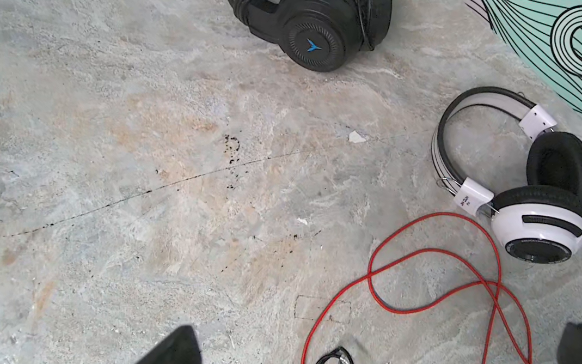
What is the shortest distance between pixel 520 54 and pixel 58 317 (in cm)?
64.3

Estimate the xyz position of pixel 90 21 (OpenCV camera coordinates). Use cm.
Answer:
(-21.0, -16.7, 44.8)

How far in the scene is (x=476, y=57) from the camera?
1.620 feet

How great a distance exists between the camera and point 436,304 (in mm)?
386

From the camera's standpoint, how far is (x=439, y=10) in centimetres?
51.4

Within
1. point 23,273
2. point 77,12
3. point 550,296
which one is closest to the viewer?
point 23,273

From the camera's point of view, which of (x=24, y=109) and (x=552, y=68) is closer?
(x=24, y=109)

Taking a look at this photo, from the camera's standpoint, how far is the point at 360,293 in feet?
1.264

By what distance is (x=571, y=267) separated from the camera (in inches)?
16.18

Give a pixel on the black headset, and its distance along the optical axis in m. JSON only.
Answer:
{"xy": [323, 0], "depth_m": 0.371}

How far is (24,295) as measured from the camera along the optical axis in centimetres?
36.9

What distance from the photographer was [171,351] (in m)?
0.096

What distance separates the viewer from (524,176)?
0.444 metres

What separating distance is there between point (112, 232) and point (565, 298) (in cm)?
49.3

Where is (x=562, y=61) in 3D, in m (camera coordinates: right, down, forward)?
(0.418, -0.173, 0.476)

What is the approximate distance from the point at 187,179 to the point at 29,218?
0.124 metres

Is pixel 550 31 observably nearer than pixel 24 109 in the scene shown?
No

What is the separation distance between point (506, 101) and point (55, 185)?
504 millimetres

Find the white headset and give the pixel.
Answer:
(533,187)
